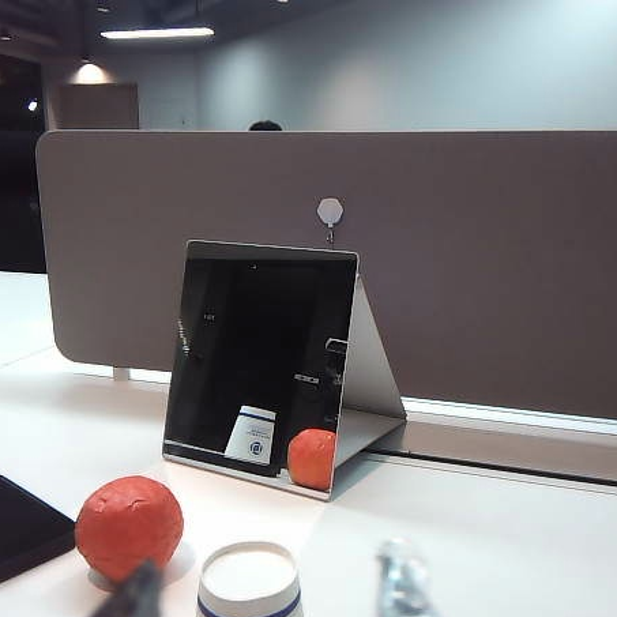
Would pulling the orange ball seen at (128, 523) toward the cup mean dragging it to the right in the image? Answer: yes
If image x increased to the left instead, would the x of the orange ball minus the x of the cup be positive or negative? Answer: positive
